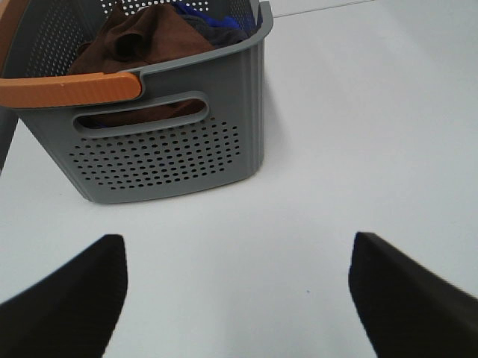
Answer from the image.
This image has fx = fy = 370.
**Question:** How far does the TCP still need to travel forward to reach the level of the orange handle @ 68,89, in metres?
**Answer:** around 0.197m

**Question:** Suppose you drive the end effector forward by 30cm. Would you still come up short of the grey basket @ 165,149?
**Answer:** no

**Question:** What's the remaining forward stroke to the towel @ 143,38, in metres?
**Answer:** around 0.361m

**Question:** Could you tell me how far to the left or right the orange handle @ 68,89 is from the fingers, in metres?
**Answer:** left by 0.132m

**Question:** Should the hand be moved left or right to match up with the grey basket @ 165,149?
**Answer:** left

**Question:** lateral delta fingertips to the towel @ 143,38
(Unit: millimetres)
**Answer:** left by 106mm

